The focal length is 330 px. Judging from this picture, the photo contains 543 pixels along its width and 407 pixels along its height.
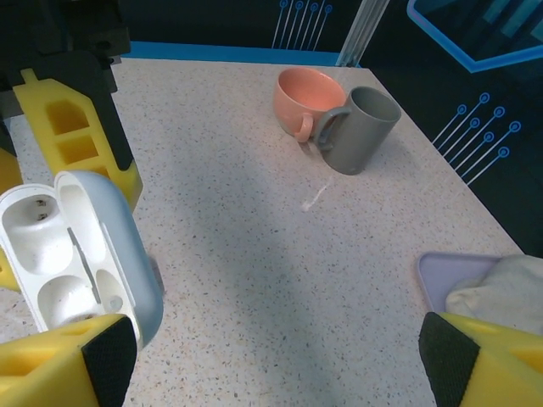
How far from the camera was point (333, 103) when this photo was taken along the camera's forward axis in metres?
0.546

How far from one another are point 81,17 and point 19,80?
0.031 meters

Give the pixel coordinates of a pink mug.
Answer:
(305, 99)

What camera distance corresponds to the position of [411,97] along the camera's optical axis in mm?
709

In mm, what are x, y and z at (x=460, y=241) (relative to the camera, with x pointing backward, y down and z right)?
(-517, 54, 294)

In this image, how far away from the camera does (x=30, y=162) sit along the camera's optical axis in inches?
15.75

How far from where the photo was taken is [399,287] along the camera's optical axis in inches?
17.06

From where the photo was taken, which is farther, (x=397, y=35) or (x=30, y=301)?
(x=397, y=35)

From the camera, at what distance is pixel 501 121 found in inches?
21.76

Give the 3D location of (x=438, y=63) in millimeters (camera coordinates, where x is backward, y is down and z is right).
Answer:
(-643, -281, 323)

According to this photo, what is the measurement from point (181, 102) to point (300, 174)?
9.04 inches

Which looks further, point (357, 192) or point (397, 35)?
point (397, 35)

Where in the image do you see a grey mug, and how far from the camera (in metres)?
(365, 127), 0.464 metres

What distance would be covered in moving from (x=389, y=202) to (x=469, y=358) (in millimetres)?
480

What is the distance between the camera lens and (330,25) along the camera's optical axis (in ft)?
2.503

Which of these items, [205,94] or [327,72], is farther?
[327,72]

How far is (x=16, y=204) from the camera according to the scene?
0.333 ft

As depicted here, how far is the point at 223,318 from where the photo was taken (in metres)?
0.349

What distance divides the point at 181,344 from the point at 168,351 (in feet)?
0.043
